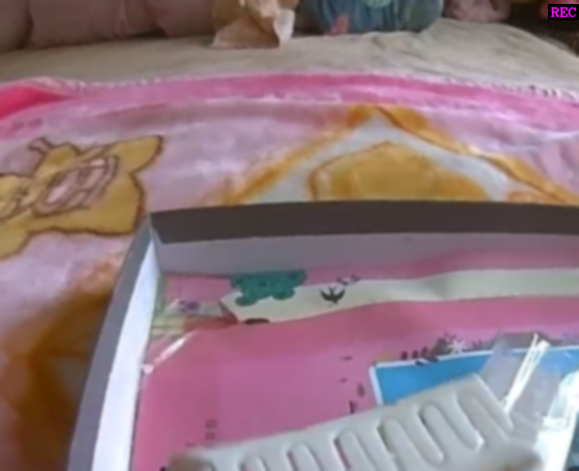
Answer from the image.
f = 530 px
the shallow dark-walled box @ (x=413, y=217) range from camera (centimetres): 26.4
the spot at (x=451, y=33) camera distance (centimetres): 113.9
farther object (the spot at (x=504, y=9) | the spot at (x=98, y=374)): spot at (x=504, y=9)
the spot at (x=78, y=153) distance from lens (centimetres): 43.1
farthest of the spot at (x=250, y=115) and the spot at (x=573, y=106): spot at (x=573, y=106)
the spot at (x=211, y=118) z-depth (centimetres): 46.8
